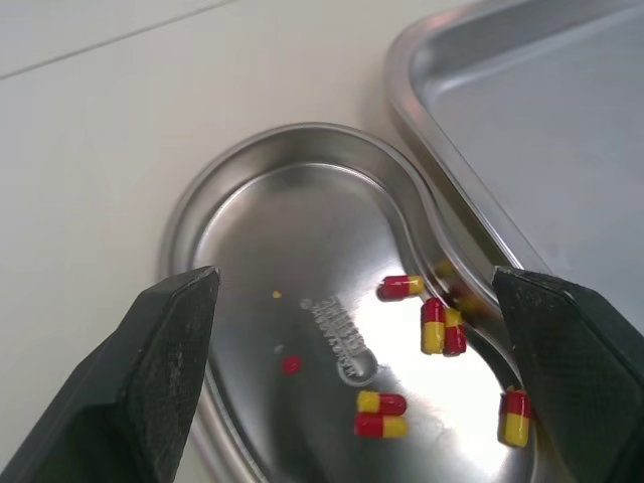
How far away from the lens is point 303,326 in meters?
0.16

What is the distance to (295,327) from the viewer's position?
0.536ft

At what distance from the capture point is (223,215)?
0.585 ft

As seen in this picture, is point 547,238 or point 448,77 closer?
point 547,238

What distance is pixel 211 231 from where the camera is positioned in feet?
0.57

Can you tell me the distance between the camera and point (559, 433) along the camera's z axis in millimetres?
73

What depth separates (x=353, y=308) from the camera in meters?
0.17

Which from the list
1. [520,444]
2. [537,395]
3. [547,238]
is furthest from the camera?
[547,238]

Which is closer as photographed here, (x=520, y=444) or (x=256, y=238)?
(x=520, y=444)

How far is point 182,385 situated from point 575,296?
0.07 meters

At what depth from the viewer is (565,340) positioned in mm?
72

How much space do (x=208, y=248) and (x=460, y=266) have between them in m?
0.11

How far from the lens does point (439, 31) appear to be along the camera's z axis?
0.21 m

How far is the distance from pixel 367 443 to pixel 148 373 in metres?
0.11

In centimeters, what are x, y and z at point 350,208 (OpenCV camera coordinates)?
(1.0, -1.5, 18.2)

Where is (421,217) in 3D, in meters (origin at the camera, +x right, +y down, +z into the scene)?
(0.038, -0.010, 0.164)

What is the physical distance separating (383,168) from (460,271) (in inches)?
2.27

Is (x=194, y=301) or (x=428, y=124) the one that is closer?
(x=194, y=301)

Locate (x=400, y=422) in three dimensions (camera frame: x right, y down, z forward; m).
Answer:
(0.026, 0.066, 0.144)

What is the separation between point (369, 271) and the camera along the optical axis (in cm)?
17.2

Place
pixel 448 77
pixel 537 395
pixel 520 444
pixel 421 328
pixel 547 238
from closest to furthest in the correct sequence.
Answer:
pixel 537 395, pixel 520 444, pixel 421 328, pixel 547 238, pixel 448 77
